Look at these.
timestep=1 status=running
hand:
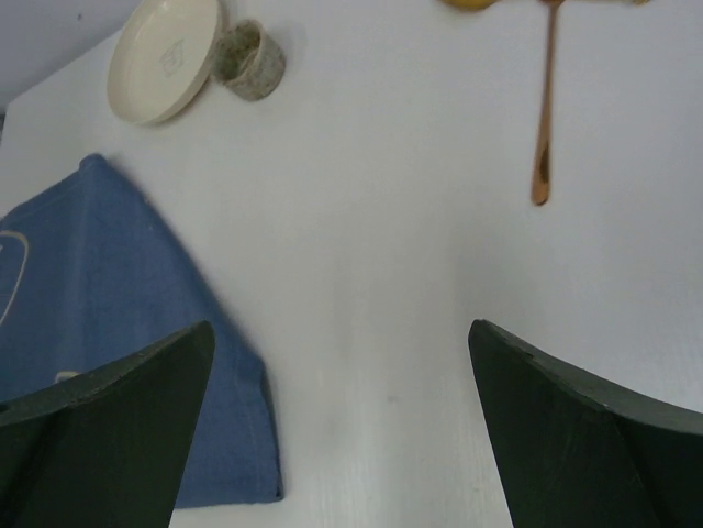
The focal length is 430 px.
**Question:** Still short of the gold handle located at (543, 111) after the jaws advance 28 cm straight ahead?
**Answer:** no

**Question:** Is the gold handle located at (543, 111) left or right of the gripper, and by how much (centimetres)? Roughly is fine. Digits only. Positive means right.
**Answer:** 14

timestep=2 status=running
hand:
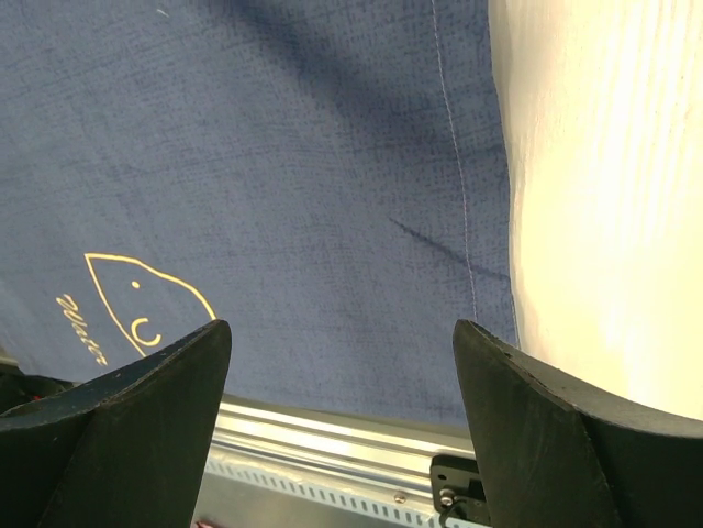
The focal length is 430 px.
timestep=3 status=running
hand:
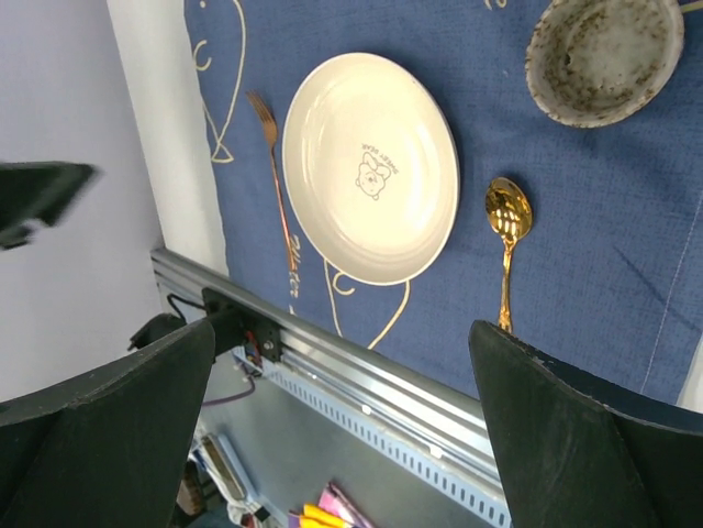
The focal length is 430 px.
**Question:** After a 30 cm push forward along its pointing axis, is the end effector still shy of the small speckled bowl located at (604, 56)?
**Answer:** no

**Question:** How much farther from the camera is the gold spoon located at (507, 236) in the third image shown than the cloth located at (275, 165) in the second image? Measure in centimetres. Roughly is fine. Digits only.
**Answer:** 9

